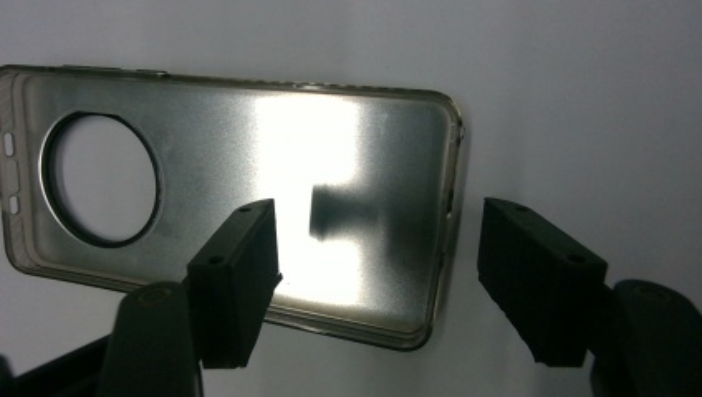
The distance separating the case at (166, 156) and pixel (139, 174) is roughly 1.5 centimetres.
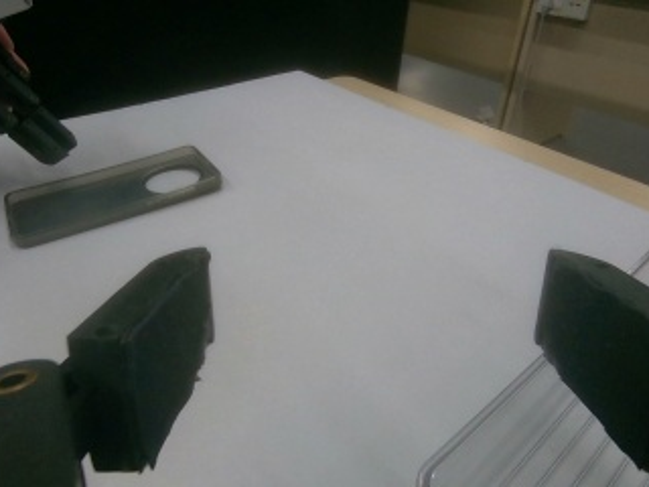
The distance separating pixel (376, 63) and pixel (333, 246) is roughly 129.8 centimetres.
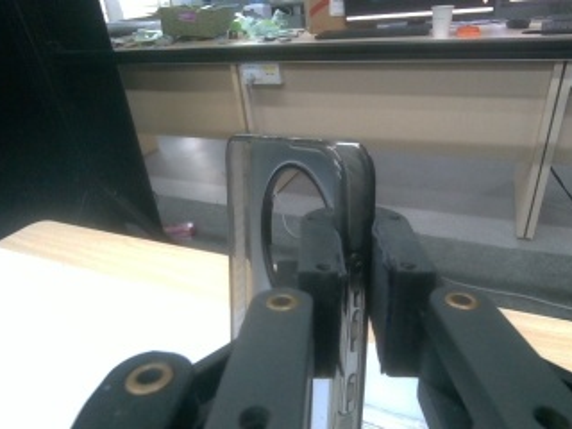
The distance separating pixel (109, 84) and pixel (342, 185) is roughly 141.7 centimetres.
